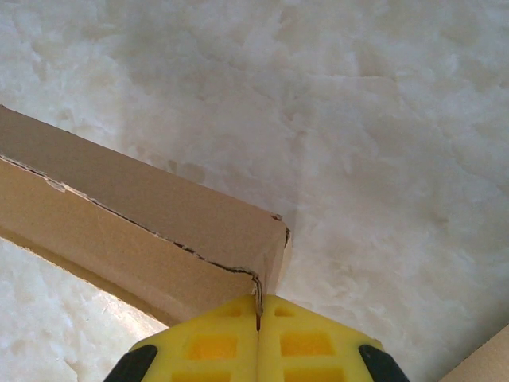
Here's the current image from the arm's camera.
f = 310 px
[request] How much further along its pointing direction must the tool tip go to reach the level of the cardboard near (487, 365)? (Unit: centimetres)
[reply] 6.8 cm
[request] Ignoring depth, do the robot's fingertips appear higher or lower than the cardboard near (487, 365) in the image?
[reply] Higher
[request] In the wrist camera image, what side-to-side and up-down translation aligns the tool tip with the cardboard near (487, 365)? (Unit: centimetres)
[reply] Right: 15.6 cm, then down: 12.2 cm
